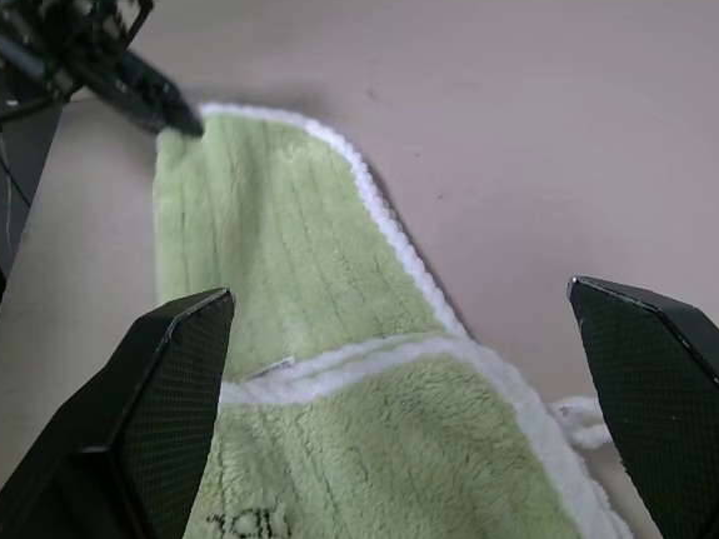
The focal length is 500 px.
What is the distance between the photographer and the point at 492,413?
160 millimetres

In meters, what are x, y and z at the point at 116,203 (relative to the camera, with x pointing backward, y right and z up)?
(-0.263, -0.130, 0.036)

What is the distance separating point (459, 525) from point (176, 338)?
105 millimetres

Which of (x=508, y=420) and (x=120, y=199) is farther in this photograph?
(x=120, y=199)

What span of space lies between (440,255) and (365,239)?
35mm

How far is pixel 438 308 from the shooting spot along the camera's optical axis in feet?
0.649

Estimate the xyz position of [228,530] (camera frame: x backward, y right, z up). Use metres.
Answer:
(-0.143, -0.038, -0.077)

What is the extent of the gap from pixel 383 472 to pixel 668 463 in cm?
9.4

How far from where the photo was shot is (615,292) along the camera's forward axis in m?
0.088

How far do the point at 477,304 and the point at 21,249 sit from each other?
8.90 inches

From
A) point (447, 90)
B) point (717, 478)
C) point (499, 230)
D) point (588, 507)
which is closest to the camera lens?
point (717, 478)

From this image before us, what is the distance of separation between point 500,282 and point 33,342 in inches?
7.92

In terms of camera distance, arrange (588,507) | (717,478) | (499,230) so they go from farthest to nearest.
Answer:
(499,230)
(588,507)
(717,478)

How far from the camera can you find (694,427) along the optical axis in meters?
0.066

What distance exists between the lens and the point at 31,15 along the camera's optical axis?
0.731 feet

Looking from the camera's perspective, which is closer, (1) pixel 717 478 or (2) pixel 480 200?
(1) pixel 717 478

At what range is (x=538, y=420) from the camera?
15.9cm

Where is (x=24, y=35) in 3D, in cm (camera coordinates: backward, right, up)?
(-22.6, -15.6, 10.9)

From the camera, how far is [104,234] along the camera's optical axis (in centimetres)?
24.8

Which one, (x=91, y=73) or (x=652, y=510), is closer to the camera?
(x=652, y=510)

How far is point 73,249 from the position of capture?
0.244m

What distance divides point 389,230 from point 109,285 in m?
0.132

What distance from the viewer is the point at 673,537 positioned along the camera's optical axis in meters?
0.070
